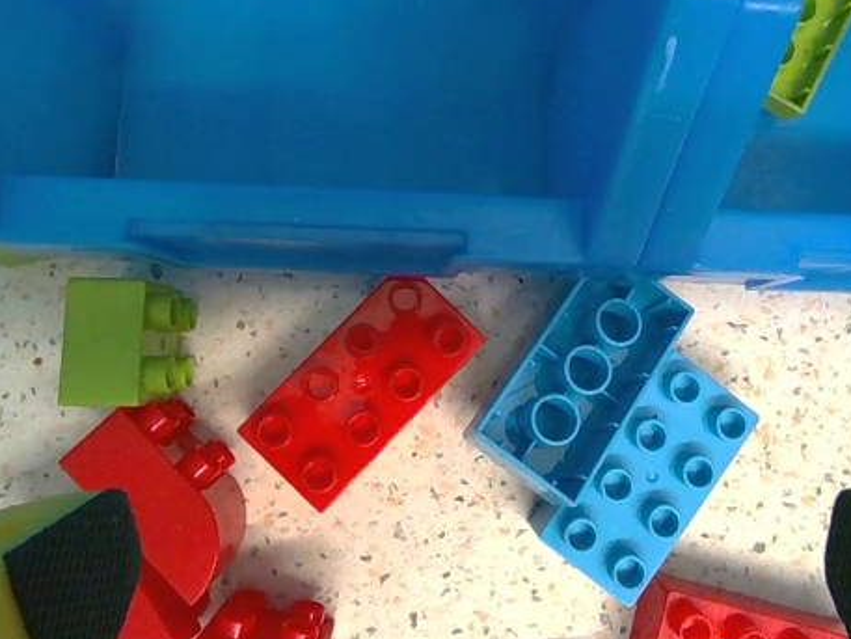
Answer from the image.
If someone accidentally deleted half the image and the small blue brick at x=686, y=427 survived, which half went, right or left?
left
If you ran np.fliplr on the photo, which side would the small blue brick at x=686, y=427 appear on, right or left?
left
